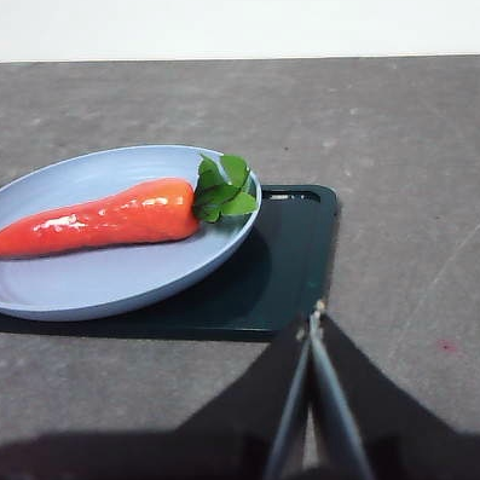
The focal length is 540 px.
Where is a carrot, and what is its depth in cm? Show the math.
Location: (160, 210)
Opposite edges: (13, 258), (248, 179)
Span in the image = sqrt((248 - 13)^2 + (258 - 179)^2) = 248 px
Actual span ≈ 16.2 cm
Depth = focal length * actual span / span in the image = 540 * 16.2 / 248 = 35.3 cm
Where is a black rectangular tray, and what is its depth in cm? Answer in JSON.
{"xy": [272, 281], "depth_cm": 33.4}
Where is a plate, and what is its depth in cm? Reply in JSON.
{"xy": [85, 284], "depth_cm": 33.6}
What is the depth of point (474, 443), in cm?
5.7
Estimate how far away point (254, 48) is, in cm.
74.7
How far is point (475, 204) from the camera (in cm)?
40.5
